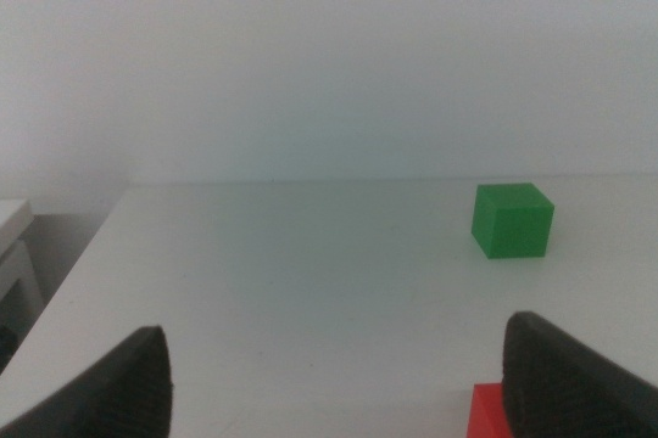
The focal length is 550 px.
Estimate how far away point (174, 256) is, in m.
0.509
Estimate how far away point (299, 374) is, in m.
0.367
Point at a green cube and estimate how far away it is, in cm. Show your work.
Position in the image: (514, 211)
Opposite edges: (473, 221), (551, 221)
Span in pixels = 551 - 473 = 78 px
True span ≈ 7.0 cm
Distance = focal length × true span / span in pixels = 550 × 7.0 / 78 = 49.4 cm
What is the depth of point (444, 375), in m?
0.364
